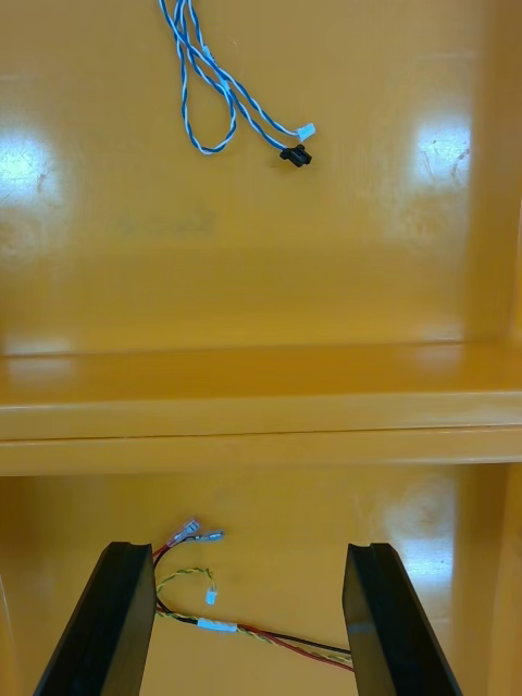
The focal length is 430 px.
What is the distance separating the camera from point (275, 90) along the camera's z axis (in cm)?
19.8

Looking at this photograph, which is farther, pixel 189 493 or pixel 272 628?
pixel 272 628

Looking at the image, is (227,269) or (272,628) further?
(272,628)

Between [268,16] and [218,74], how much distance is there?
1.30 inches

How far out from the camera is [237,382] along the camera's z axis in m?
0.183

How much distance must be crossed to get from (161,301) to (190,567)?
160mm

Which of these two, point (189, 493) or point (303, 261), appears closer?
point (303, 261)

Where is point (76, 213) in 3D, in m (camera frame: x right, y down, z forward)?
(-0.087, -0.066, 0.212)

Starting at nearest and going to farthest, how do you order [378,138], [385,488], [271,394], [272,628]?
[271,394]
[378,138]
[385,488]
[272,628]

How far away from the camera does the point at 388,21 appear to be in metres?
0.191

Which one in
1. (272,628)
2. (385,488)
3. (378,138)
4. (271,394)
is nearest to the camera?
(271,394)

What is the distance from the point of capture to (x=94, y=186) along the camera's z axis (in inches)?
8.21

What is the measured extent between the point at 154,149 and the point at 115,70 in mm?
38

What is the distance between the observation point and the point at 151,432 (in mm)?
169

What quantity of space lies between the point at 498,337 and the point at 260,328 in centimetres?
12.5

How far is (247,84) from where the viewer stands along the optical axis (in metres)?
0.197

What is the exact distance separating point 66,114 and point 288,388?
0.166 meters

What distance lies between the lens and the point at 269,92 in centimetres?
19.8

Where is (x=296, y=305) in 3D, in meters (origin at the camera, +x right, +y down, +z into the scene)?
(0.023, -0.022, 0.221)

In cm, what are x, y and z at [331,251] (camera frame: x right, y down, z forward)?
(4.0, -4.8, 21.4)

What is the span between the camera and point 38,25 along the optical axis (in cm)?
19.3

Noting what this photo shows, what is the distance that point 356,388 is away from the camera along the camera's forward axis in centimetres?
17.2
